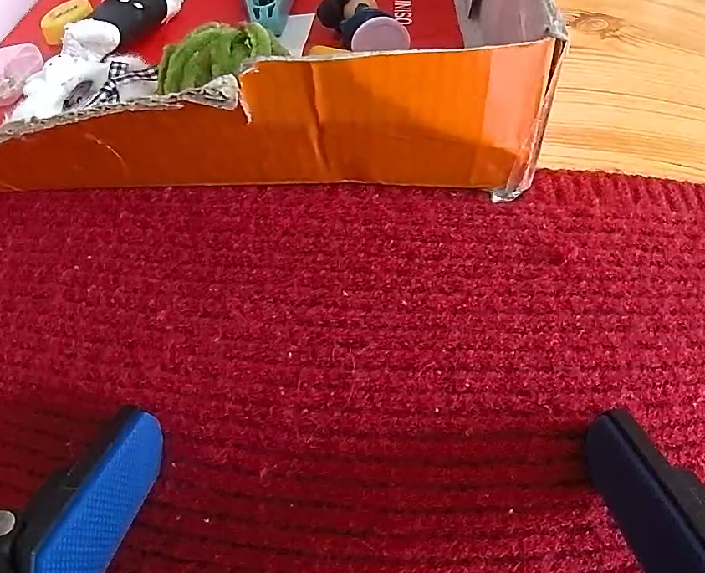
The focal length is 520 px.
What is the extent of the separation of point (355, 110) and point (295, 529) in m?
0.093

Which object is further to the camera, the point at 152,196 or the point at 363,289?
the point at 152,196

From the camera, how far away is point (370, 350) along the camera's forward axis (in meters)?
0.122

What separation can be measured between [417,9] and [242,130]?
13.6 centimetres

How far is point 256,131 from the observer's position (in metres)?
0.119

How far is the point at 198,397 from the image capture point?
0.116 metres

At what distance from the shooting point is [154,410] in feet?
0.375

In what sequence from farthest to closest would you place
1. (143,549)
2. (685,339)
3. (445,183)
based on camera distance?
(445,183) > (685,339) > (143,549)

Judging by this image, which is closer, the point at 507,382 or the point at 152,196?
the point at 507,382

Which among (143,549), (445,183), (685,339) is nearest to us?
(143,549)

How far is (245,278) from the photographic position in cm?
13.4

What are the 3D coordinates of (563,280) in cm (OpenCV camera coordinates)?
(5.7, -0.1, 13.1)

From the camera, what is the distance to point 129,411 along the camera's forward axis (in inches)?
4.04

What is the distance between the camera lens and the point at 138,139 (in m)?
0.117

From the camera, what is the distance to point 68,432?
0.111 meters

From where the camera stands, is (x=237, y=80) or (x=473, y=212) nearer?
(x=237, y=80)

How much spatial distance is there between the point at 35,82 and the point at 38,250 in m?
0.071

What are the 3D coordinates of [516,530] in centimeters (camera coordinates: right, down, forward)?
(3.4, 5.2, 9.7)

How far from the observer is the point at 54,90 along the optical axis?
0.521 ft

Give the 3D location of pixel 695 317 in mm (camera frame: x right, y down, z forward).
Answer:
(96, 10, 122)

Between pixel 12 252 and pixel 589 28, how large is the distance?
0.271 meters

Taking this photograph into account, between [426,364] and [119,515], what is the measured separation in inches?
2.99

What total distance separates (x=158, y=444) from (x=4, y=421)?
0.163ft
